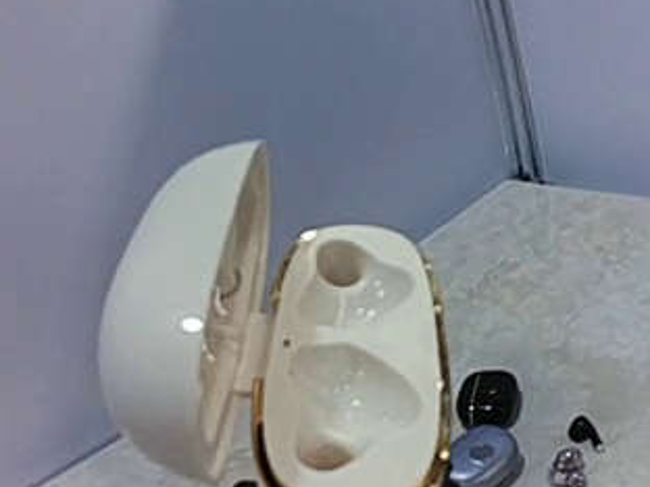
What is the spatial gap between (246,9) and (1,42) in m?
0.240

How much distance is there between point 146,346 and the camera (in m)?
0.073

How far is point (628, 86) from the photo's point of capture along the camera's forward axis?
776 mm

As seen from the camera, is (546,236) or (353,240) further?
(546,236)

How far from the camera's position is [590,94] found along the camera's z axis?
82.3 cm

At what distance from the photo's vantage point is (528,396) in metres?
0.530

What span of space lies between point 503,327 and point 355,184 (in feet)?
0.784

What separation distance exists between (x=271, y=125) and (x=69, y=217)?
0.221 m

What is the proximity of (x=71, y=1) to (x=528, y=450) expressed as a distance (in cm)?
50.2

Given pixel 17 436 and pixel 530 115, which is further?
pixel 530 115

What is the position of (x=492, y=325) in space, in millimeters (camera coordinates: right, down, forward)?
(151, 76, 630)

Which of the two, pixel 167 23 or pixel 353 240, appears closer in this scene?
pixel 353 240

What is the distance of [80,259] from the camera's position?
592mm

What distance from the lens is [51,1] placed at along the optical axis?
53.3 centimetres

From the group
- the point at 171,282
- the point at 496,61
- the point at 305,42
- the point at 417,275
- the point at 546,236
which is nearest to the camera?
the point at 171,282

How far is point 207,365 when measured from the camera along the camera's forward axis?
0.074 metres

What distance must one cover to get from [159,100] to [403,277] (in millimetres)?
554

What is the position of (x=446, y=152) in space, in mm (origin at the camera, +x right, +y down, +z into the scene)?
(149, -110, 853)

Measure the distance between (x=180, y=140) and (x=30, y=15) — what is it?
17.7 centimetres

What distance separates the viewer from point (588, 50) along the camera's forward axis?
0.795 metres

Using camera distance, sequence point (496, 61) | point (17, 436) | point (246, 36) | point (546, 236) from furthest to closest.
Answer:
point (496, 61)
point (546, 236)
point (246, 36)
point (17, 436)

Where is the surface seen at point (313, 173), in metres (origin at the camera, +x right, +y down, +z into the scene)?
(-0.012, -0.072, 0.730)

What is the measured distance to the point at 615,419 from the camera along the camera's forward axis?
47.6cm
